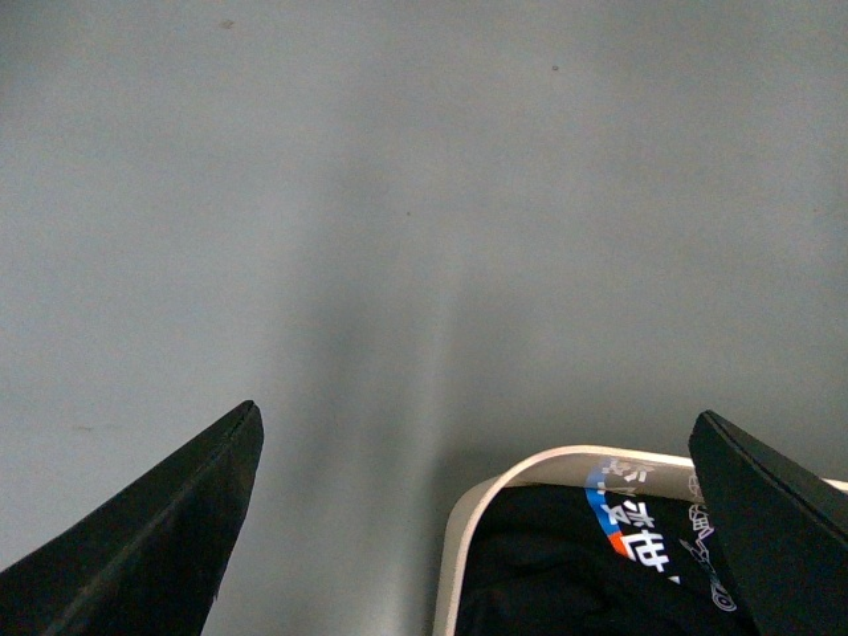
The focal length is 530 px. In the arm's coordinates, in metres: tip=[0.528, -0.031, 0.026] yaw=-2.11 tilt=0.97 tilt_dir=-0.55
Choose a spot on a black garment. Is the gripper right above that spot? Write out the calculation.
Black garment: at (546, 573)
Going straight down, the gripper lands at: (424, 536)
Gap right in the image ≈ 0.076 m
Gap up in the image ≈ -0.024 m
Image right, in the arm's axes = (cos(yaw), sin(yaw)) = (cos(-2.11), sin(-2.11)) = (-0.513, -0.858)
Image up, in the arm's axes = (-sin(yaw), cos(yaw)) = (0.858, -0.513)
Move = gap right · image right + gap up · image up = 0.076 · (-0.513, -0.858) + (-0.024) · (0.858, -0.513) = (-0.060, -0.053) m
Goal = tip + move = (0.528, -0.031) + (-0.060, -0.053) = (0.468, -0.084) m
Length of the move = √((-0.060)² + (-0.053)²) = 0.080 m
Lined up (within 0.02 m)? 0.080 ≥ 0.02, so no
